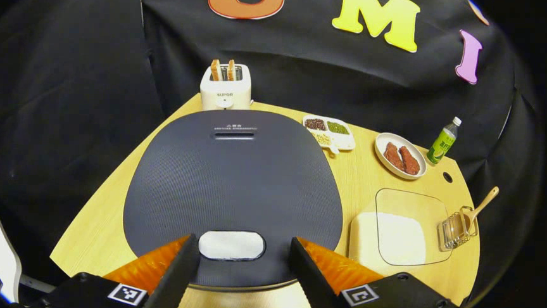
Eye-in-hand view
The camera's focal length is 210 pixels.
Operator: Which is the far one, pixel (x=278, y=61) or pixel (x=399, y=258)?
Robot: Pixel (x=278, y=61).
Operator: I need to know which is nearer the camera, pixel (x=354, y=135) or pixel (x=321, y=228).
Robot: Pixel (x=321, y=228).
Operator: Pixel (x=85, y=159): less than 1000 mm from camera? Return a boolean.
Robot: True
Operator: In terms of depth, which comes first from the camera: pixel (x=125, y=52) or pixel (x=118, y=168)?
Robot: Pixel (x=118, y=168).
